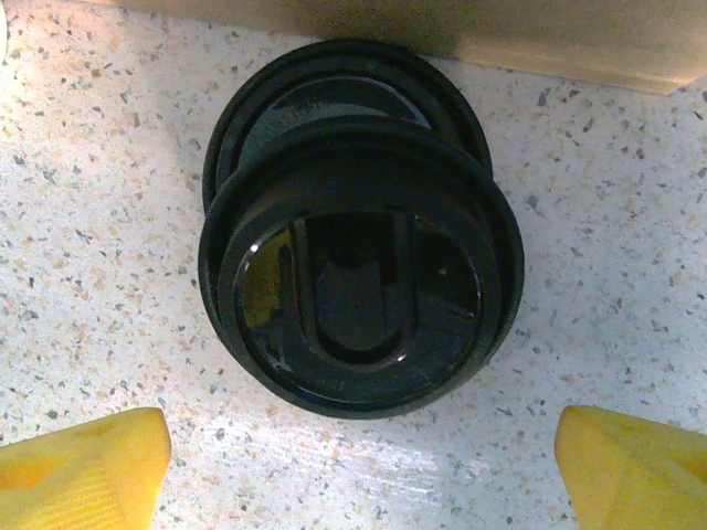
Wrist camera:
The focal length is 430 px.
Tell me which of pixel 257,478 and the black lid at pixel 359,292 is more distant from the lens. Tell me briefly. Pixel 257,478 is the more distant one.
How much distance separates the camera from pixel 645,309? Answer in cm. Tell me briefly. Depth: 13.5 centimetres.
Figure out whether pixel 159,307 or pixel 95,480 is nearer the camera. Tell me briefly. That would be pixel 95,480.
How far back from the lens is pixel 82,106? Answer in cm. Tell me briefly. It's about 14.4 centimetres away.
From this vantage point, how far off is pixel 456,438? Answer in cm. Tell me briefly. Pixel 456,438 sits about 14.3 centimetres away.
